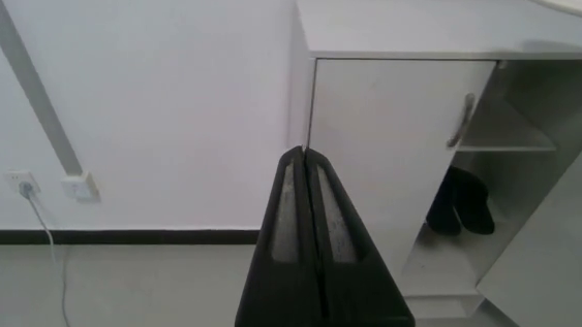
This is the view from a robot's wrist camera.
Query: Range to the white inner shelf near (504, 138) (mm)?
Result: about 712 mm
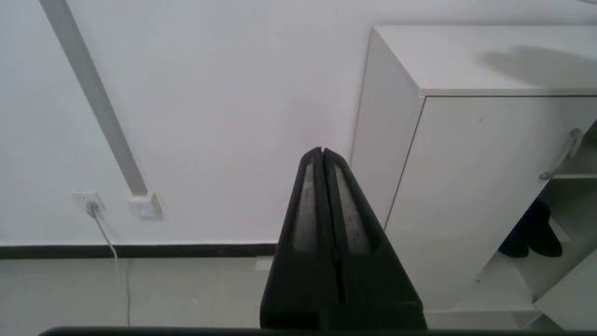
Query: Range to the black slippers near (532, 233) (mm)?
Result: about 747 mm
